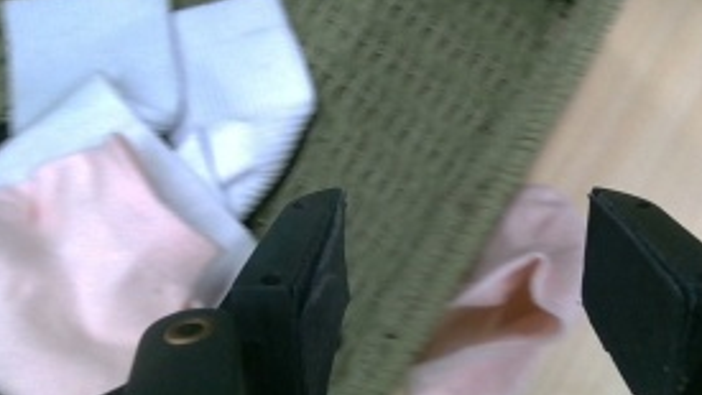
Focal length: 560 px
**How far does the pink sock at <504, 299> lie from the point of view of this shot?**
Close to 9.8 in.

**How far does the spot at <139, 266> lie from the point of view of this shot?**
Close to 7.5 in.

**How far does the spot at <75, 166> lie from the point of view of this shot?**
Close to 8.6 in.

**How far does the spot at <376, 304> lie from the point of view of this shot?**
Close to 10.0 in.

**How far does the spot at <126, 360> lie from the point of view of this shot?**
Close to 7.3 in.

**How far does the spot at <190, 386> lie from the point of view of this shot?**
Close to 2.4 in.

